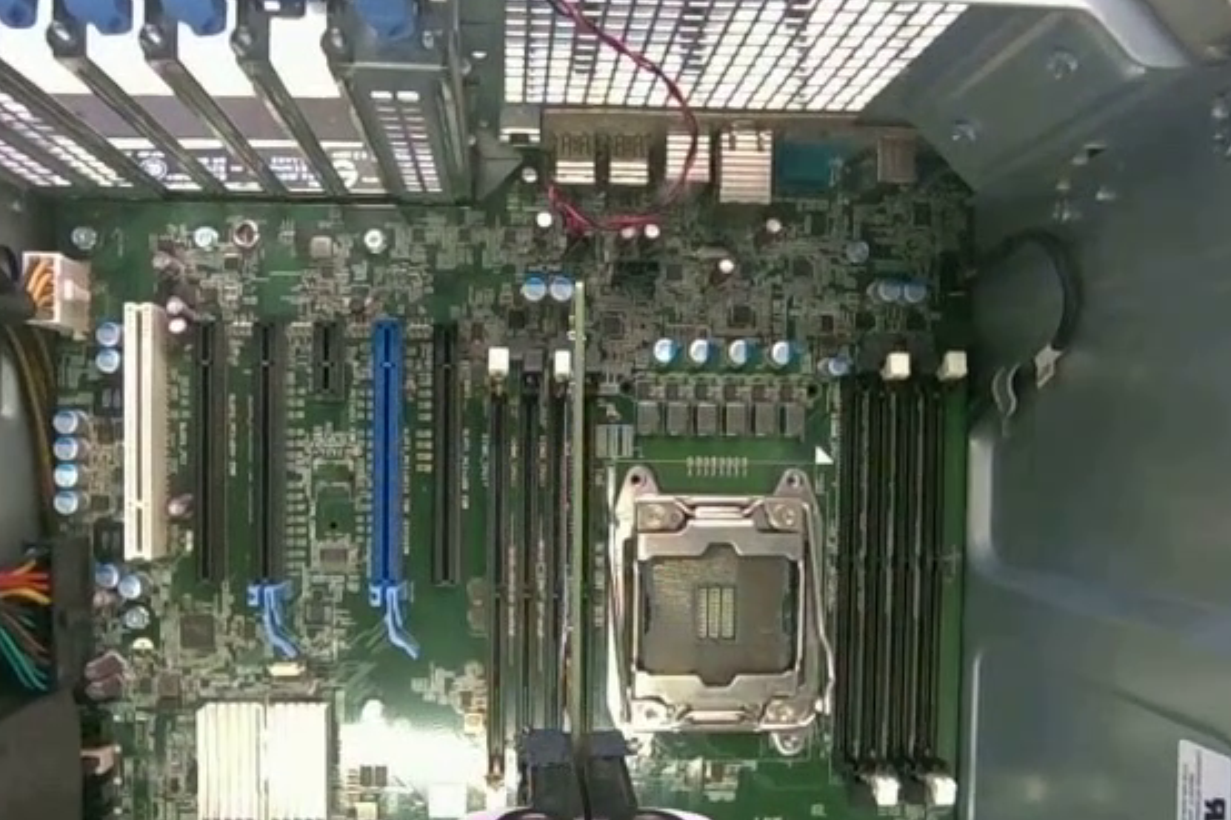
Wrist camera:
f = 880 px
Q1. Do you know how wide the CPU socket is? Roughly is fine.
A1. 8 cm.

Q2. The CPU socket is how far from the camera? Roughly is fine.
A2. 31 cm.

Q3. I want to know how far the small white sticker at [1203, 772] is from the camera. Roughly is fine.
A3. 21 cm.

